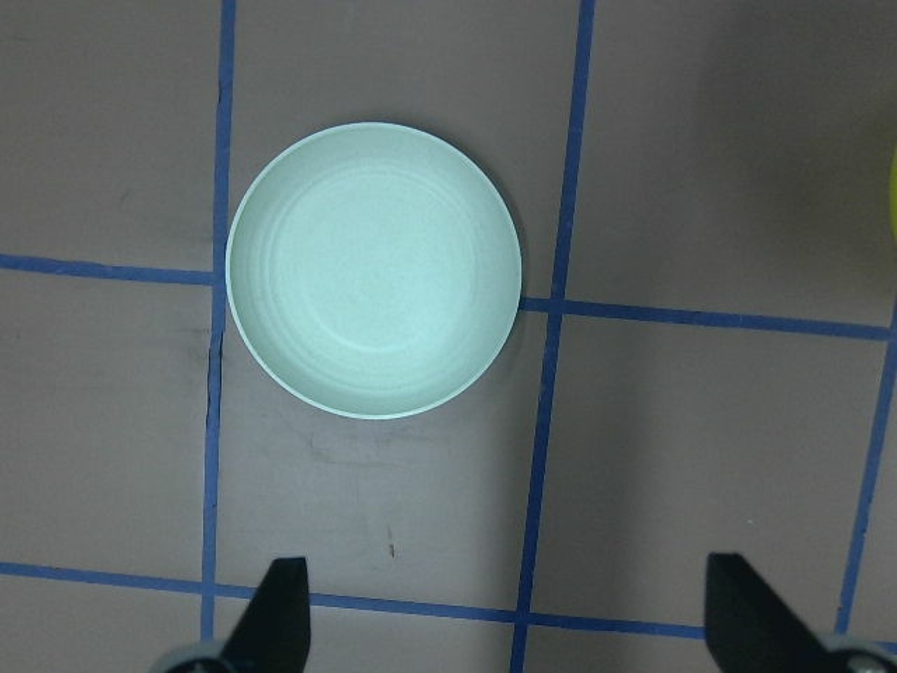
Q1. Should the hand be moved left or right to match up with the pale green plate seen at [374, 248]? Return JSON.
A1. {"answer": "left"}

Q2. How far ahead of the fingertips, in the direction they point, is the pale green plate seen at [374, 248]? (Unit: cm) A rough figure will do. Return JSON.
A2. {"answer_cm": 31}

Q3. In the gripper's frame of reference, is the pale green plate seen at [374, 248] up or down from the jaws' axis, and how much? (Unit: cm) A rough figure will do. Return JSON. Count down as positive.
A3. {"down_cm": -9}

